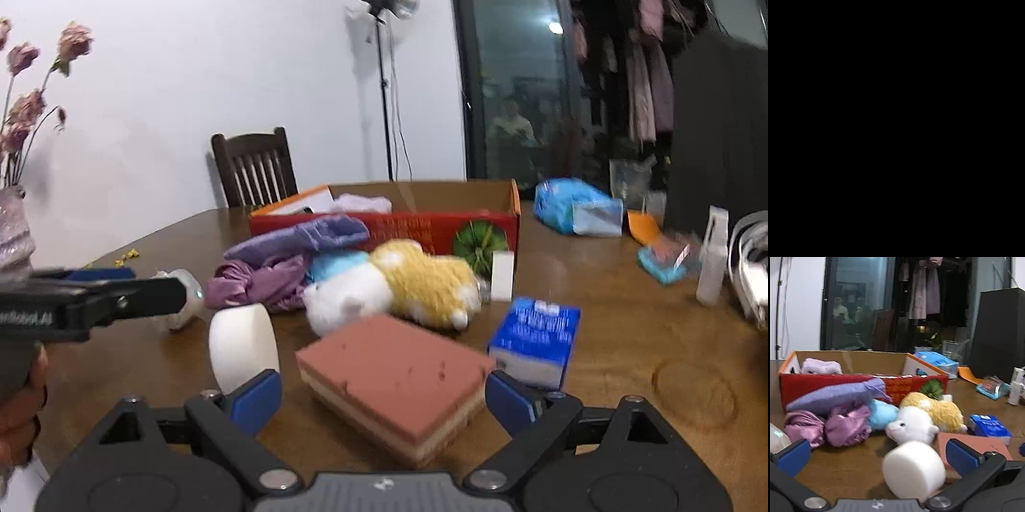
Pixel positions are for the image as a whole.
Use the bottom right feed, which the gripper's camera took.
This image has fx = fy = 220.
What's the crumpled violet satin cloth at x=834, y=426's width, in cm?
approx. 5.9 cm
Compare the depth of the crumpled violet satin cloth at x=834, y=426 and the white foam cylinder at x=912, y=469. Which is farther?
the crumpled violet satin cloth
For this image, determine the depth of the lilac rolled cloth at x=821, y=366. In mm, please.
approx. 529 mm
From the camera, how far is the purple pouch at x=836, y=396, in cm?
approx. 28.3 cm
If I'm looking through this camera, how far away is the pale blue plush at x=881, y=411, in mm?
approx. 321 mm
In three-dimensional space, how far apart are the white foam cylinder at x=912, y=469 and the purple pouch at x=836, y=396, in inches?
approx. 5.8 in
